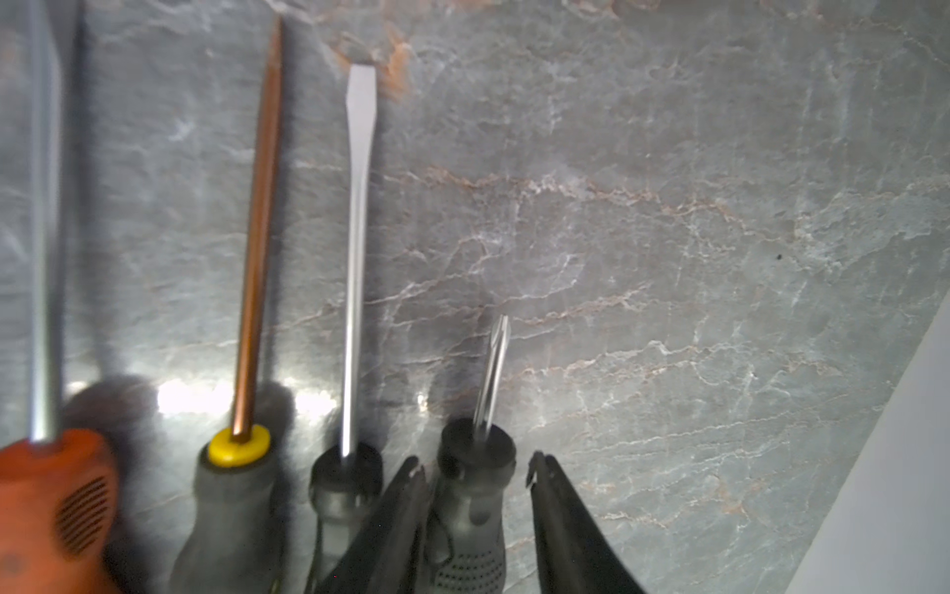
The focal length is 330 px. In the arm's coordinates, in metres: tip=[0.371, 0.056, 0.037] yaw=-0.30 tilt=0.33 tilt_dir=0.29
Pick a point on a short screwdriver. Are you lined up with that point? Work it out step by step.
Short screwdriver: at (470, 509)
Where the gripper would land: (476, 473)
Offset right in the image: about -0.002 m
Offset up in the image: about -0.011 m
Image right, in the arm's axes = (cos(yaw), sin(yaw)) = (cos(-0.30), sin(-0.30)) = (0.955, -0.296)
Image up, in the arm's axes = (-sin(yaw), cos(yaw)) = (0.296, 0.955)
Move = offset right * image right + offset up * image up = -0.002 * (0.955, -0.296) + (-0.011) * (0.296, 0.955) = (-0.005, -0.010) m
New position = tip + move = (0.371, 0.056) + (-0.005, -0.010) = (0.366, 0.046) m
Distance to move = sqrt((-0.005)^2 + (-0.010)^2) = 0.011 m
Lined up (within 0.02 m)? 0.011 < 0.02, so yes
